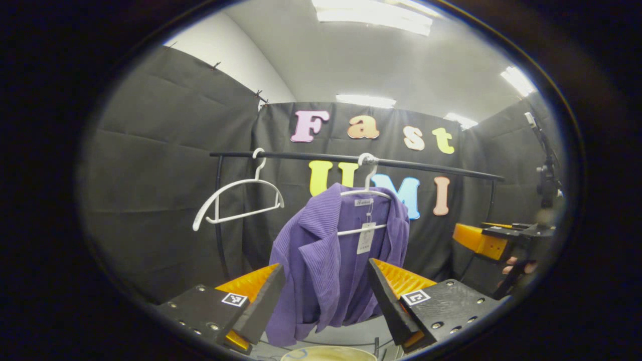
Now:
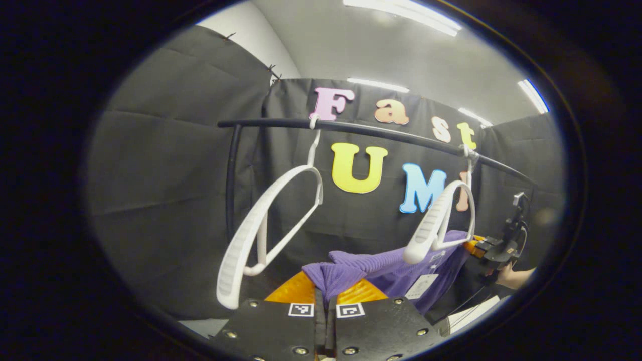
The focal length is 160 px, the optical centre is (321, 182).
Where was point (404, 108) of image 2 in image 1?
[375, 122]
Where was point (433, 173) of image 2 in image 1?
[404, 180]
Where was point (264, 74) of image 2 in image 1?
[252, 100]
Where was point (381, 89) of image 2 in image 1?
[356, 106]
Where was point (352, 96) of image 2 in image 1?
[327, 116]
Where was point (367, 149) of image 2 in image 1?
[339, 164]
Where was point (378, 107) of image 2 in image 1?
[351, 124]
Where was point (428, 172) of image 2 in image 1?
[398, 180]
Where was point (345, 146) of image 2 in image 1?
[320, 163]
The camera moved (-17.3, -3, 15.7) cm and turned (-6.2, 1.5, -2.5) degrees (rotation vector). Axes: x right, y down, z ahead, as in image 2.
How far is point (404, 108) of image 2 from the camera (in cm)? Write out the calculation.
Same point in image 1: (375, 122)
Lens distortion: too large to triangulate
Estimated depth ≈ 93.3 cm
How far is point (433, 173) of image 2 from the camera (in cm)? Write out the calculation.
Same point in image 1: (404, 180)
Lens distortion: too large to triangulate
Estimated depth ≈ 82.8 cm
